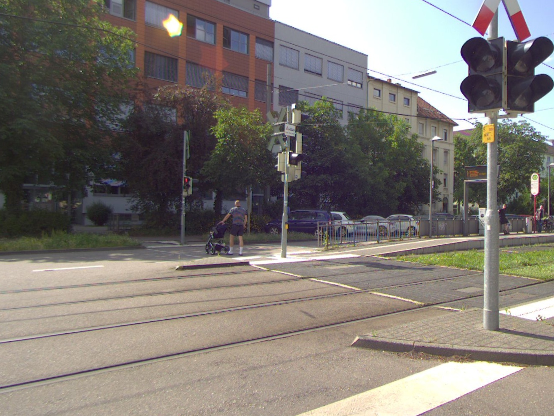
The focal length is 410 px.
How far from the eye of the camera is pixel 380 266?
10325 millimetres

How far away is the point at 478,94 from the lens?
166 inches

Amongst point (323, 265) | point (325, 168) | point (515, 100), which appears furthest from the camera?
point (325, 168)

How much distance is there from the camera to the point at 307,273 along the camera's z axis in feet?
29.8

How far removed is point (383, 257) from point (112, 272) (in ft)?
23.5

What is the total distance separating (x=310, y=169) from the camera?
104 feet

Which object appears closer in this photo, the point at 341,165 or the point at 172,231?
the point at 172,231

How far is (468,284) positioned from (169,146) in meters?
18.7

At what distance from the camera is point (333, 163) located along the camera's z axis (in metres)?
29.2

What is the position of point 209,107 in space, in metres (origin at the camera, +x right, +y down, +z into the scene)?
(-3.75, -5.50, 23.97)

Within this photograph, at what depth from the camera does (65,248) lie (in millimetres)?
15768

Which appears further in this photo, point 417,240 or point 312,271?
point 417,240

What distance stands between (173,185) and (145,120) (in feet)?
11.8

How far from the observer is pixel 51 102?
19.8 meters

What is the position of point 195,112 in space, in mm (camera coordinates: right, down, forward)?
(-4434, -5098, 23571)

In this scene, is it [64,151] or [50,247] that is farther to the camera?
[64,151]

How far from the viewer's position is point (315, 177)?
27.9 m

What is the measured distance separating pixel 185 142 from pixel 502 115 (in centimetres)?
1653

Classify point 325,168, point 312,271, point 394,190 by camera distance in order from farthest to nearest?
point 394,190 → point 325,168 → point 312,271

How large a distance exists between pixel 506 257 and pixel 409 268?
12.2ft

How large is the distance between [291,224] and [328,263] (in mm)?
13309

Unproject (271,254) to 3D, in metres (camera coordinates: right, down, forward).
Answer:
(-0.12, 1.34, 12.41)

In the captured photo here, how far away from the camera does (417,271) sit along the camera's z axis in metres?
9.20
